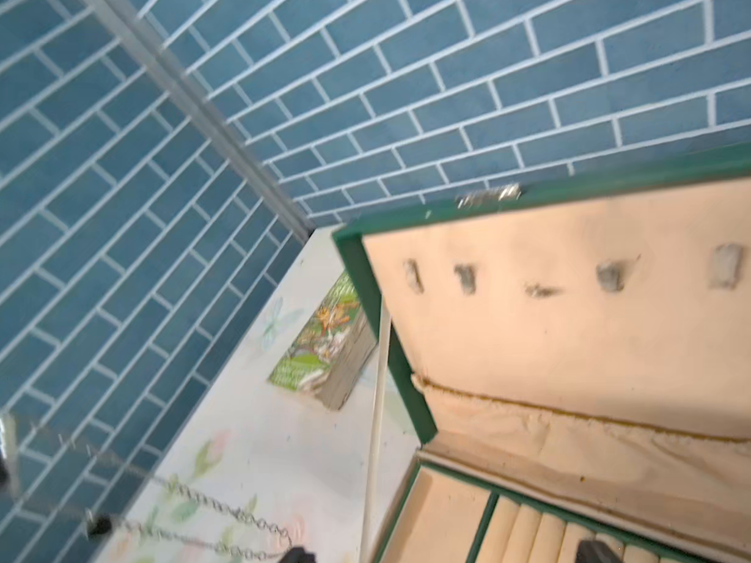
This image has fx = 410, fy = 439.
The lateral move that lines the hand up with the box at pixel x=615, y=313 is 0.085 m right.
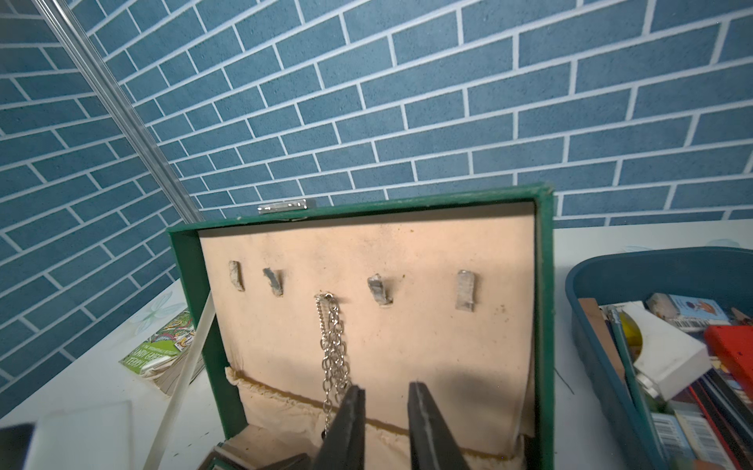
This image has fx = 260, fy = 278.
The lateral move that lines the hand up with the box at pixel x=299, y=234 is 0.050 m left.
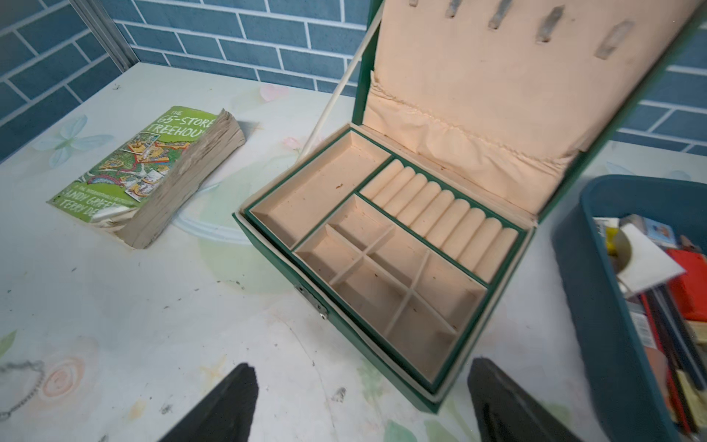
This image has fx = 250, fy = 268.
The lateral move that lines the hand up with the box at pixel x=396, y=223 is 0.036 m right.
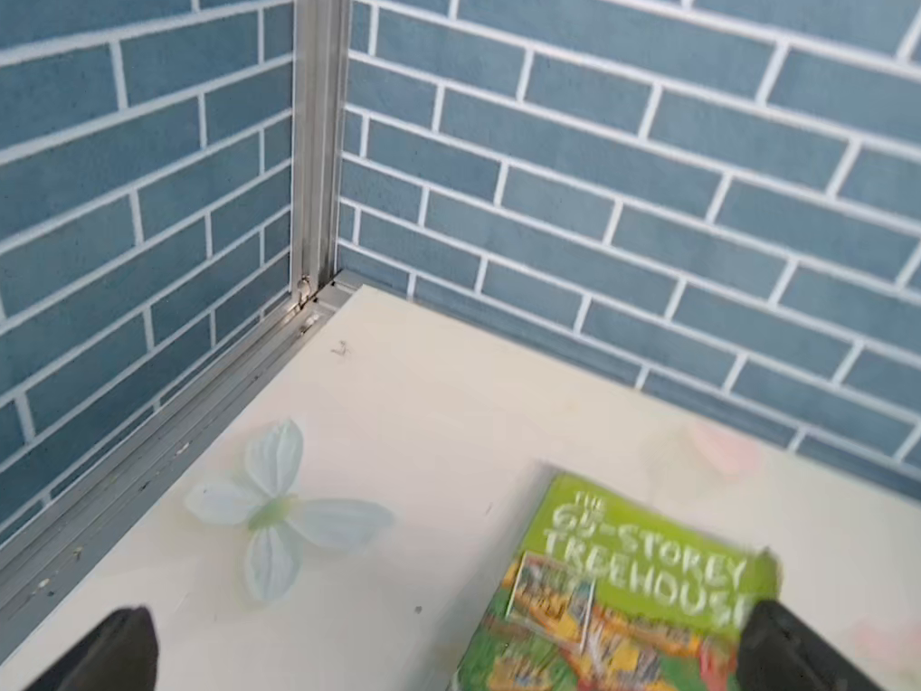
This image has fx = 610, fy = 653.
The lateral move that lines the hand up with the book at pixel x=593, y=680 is 0.067 m right.
